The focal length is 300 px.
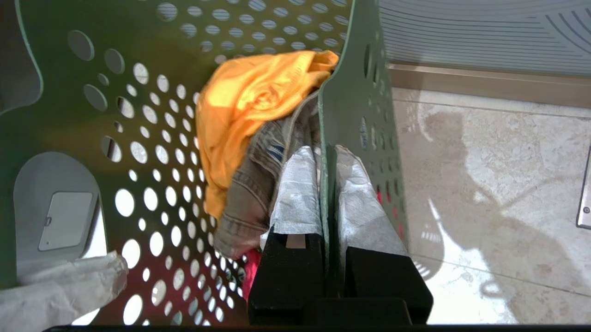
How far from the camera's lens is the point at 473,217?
1.962 feet

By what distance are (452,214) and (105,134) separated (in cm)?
62.4

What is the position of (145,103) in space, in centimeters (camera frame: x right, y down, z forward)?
(-11.1, -4.4, 21.8)

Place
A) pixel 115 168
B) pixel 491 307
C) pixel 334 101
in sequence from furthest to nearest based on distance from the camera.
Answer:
pixel 491 307 → pixel 115 168 → pixel 334 101

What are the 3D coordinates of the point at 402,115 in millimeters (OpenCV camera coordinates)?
(234, -105, 654)

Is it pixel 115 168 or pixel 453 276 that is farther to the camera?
pixel 453 276

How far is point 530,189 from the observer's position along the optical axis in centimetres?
57.2

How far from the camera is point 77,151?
169mm

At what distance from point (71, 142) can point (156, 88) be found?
0.262 ft

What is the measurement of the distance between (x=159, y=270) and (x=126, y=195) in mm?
57

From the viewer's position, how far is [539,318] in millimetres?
546

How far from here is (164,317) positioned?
204 millimetres

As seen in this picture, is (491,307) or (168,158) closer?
(168,158)

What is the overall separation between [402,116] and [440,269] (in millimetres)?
329

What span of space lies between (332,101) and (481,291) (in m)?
0.637

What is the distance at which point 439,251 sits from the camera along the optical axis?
60.1cm

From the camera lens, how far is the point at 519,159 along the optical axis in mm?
585

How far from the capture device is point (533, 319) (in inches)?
21.48

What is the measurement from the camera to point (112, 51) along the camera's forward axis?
7.81 inches

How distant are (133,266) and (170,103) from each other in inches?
5.02

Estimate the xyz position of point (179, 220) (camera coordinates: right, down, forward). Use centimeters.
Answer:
(-9.1, 4.4, 23.0)

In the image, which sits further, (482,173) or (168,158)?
(482,173)

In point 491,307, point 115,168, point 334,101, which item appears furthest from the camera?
point 491,307
